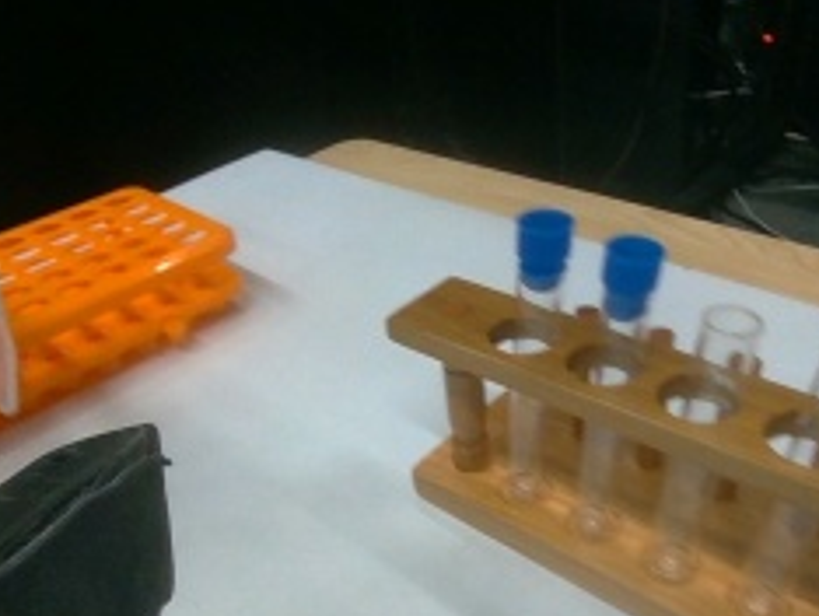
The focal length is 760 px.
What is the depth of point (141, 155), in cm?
120.4
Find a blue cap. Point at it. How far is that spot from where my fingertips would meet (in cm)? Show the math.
Where the fingertips would meet: at (521, 456), depth: about 11.2 cm
Blue cap: at (635, 253), depth: about 20.1 cm
Ahead = object depth - fingertip depth = 20.1 - 11.2 = 8.9 cm
Right of the fingertips: about 3.7 cm
Down from the fingertips: about -4.8 cm
Straight-line distance = sqrt(ahead^2 + right^2 + down^2) = sqrt(8.9^2 + 3.7^2 + (-4.8)^2) = 10.8 cm
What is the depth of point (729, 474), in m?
0.195
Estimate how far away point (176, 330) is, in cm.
40.4
